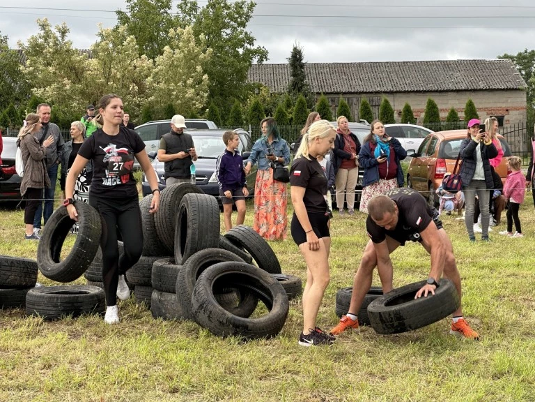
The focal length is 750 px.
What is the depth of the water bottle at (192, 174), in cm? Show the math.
Edges: (193, 162), (193, 184)
Real size ≈ 32.9 cm
Size in pixels = 184 − 162 = 22 px
Distance from the camera = focal length × real size / size in pixels = 750 × 32.9 / 22 = 1121.6 cm
